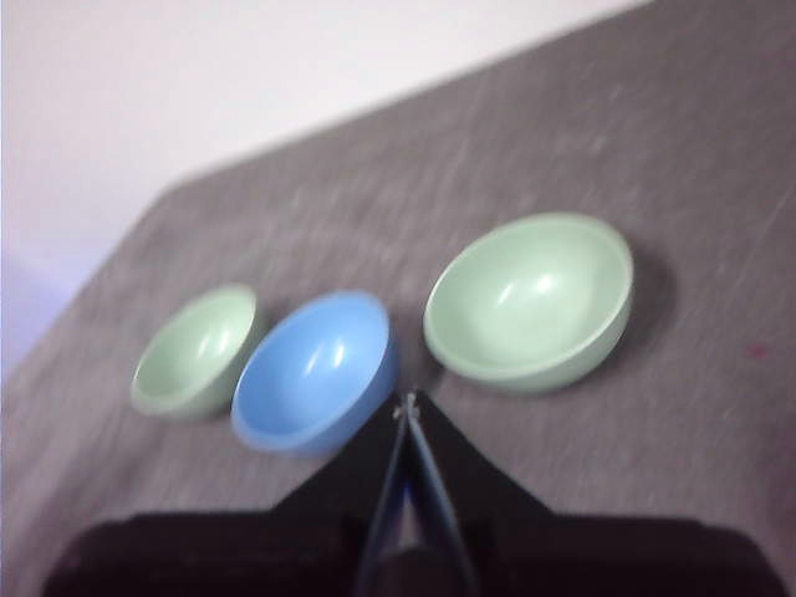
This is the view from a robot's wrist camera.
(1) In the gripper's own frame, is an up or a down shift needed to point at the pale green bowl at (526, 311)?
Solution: Down
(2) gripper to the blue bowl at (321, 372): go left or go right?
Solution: Left
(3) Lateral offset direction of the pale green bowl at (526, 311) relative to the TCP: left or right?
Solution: Right
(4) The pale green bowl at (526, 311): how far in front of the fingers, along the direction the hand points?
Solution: About 0.263m
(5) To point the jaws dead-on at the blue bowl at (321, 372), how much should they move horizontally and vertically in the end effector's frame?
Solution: Left 0.072m, then down 0.159m
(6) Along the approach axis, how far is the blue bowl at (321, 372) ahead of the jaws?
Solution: About 0.304m
